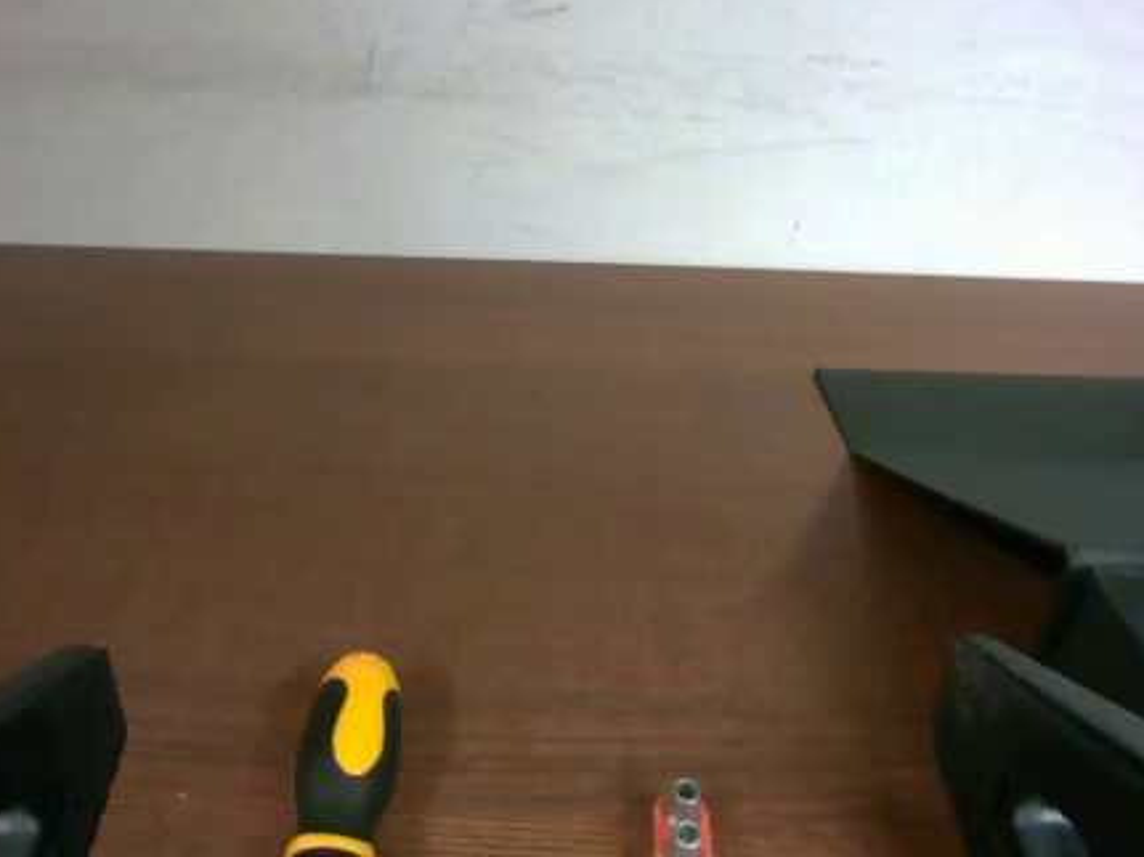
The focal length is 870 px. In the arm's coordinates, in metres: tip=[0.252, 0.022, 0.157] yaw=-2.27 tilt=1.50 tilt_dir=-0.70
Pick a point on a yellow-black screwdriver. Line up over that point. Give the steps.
Yellow-black screwdriver: at (341, 744)
Spot straight below the gripper: below the picture
Gap right in the picture ≈ -0.052 m
Gap up in the picture ≈ 0.094 m
Picture right, in the arm's axes = (cos(yaw), sin(yaw)) = (cos(-2.27), sin(-2.27)) = (-0.644, -0.765)
Picture up, in the arm's axes = (-sin(yaw), cos(yaw)) = (0.765, -0.644)
Move = gap right · picture right + gap up · picture up = -0.052 · (-0.644, -0.765) + 0.094 · (0.765, -0.644) = (0.105, -0.021) m
New position = tip + move = (0.252, 0.022) + (0.105, -0.021) = (0.357, 0.001) m
Length of the move = √(0.105² + (-0.021)²) = 0.107 m
Lined up before the move (within 0.02 m)? 0.107 ≥ 0.02, so no
